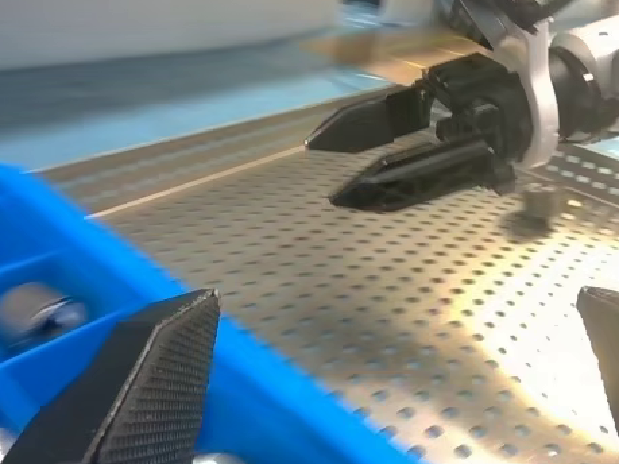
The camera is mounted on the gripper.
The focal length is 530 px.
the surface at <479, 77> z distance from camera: 271 millimeters
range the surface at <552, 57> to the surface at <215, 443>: 251 millimeters
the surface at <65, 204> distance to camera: 269 millimeters
